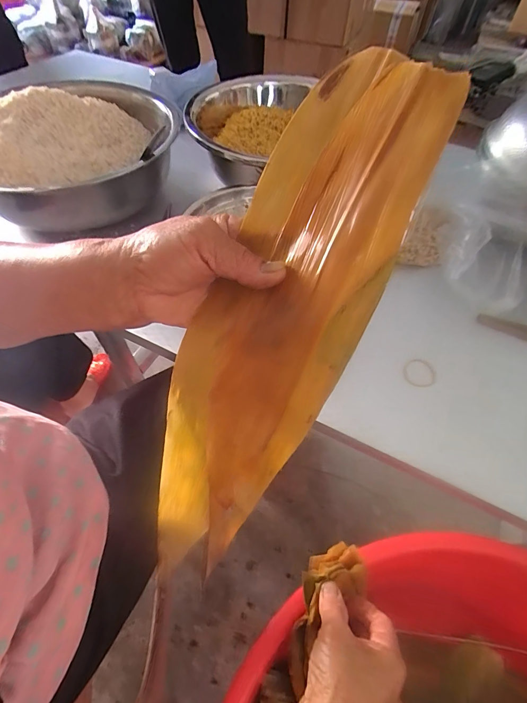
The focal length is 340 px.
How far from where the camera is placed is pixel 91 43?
189.4 cm

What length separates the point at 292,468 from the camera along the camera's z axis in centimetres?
89.6

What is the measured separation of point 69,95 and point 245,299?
62.9 cm

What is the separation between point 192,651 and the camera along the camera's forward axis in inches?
27.27

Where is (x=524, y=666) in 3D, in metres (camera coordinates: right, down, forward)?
(0.325, 0.392, 0.427)

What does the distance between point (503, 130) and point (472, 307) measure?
0.320 metres

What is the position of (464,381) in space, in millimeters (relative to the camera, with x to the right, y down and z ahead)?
(302, 46, 518)

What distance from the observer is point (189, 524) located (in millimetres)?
326

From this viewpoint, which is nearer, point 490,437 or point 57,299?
point 57,299

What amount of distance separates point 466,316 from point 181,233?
473 millimetres

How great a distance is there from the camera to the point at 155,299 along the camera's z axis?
211 mm

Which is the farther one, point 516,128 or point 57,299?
point 516,128

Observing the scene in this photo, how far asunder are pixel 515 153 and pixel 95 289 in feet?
2.333

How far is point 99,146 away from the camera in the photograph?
627 millimetres

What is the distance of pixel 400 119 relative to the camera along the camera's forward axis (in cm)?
17.5

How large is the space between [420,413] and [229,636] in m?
0.608

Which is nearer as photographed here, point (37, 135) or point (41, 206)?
point (41, 206)

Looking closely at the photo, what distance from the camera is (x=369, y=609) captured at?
1.063 ft

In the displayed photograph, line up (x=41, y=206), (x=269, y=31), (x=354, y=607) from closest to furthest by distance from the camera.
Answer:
(x=354, y=607) → (x=41, y=206) → (x=269, y=31)

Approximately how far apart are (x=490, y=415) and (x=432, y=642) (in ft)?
1.034

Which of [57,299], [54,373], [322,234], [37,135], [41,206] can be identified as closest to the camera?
[322,234]

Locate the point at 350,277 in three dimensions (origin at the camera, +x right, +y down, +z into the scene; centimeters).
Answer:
(4.6, -3.9, 18.0)

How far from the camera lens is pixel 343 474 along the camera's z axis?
0.891 meters
